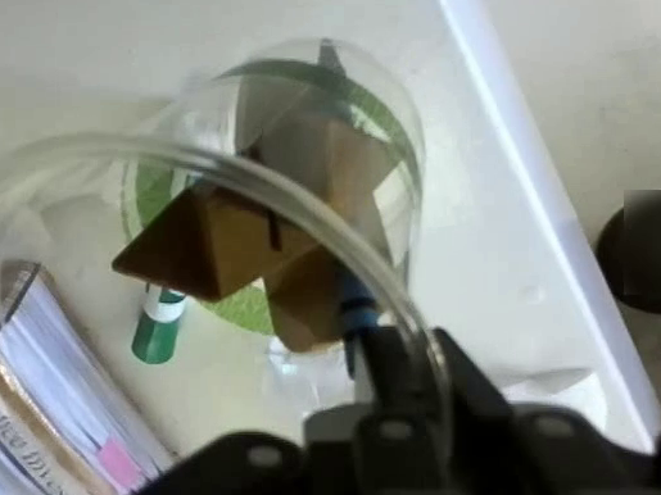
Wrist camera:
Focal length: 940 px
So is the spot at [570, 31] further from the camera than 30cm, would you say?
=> Yes.
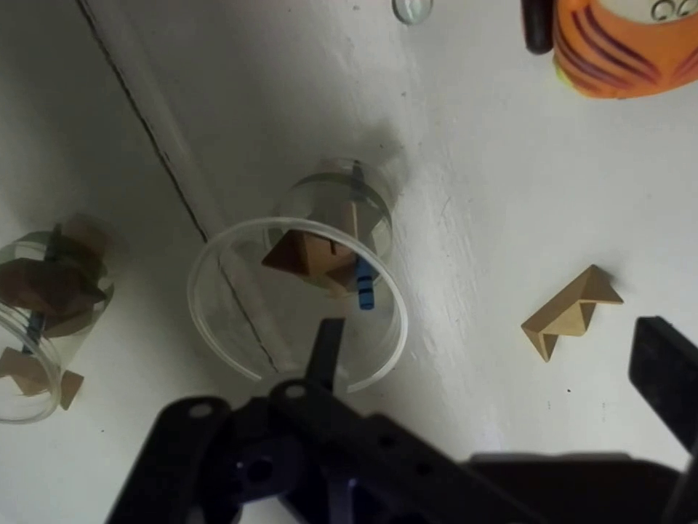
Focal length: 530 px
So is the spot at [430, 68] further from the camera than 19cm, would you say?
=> Yes.
